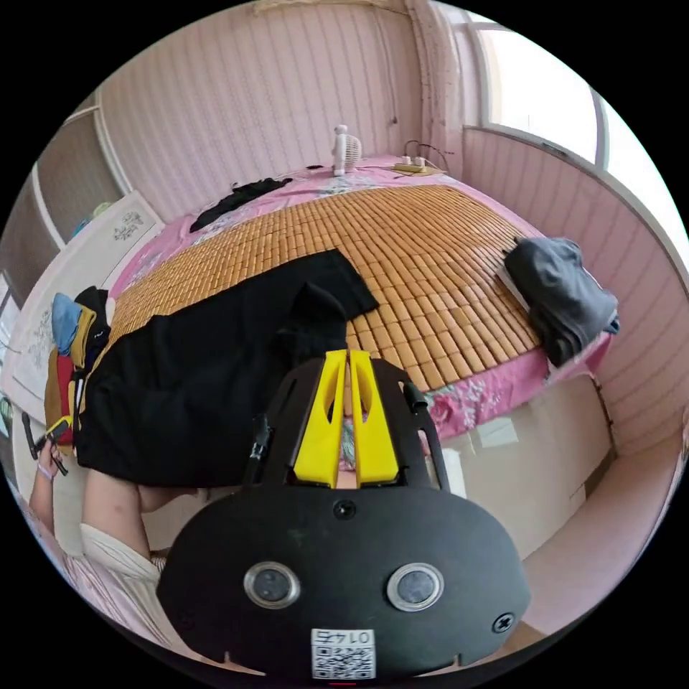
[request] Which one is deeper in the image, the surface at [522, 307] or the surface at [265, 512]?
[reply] the surface at [522, 307]
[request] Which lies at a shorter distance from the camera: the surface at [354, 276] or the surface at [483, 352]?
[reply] the surface at [483, 352]
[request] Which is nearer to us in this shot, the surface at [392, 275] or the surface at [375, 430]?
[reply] the surface at [375, 430]
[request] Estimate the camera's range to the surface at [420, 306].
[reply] ~32.5cm
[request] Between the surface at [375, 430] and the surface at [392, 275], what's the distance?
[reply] ~35.6cm
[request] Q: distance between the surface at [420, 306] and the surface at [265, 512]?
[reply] ~34.1cm
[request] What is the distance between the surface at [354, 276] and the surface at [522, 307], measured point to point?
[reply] ~34.0cm
